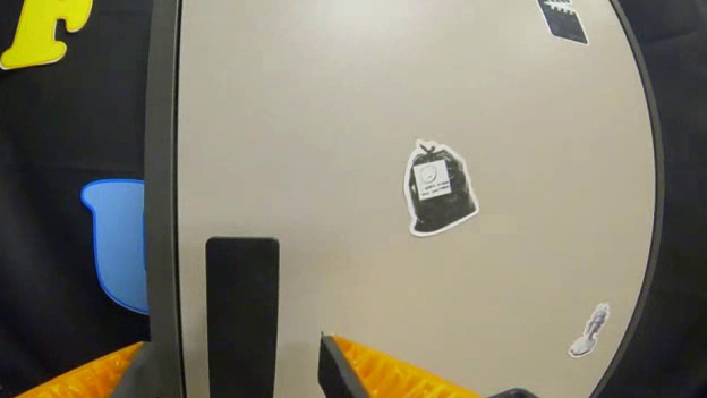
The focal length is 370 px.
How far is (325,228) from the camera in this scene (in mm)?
167

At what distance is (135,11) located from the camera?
53.1cm

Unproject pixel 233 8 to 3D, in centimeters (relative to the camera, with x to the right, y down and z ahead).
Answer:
(-5.4, -11.2, 15.7)

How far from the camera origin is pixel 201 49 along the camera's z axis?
0.507 ft

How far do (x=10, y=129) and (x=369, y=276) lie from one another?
726mm

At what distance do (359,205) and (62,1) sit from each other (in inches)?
31.88

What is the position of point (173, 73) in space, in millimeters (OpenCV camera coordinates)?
(-84, -71, 152)

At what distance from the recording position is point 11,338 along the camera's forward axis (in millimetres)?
451

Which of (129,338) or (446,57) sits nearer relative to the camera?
(446,57)

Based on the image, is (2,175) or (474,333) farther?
(2,175)

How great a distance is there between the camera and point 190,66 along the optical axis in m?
0.154

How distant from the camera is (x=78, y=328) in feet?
1.617

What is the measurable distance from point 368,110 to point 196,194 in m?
0.093

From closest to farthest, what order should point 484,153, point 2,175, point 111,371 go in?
point 111,371, point 484,153, point 2,175

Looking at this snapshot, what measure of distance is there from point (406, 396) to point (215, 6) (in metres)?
0.209

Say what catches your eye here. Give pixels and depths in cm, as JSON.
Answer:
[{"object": "shut cabinet door", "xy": [408, 102], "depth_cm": 17.4}]

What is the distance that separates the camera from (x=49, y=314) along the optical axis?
48.1 cm

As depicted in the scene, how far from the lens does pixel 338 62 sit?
0.550 ft
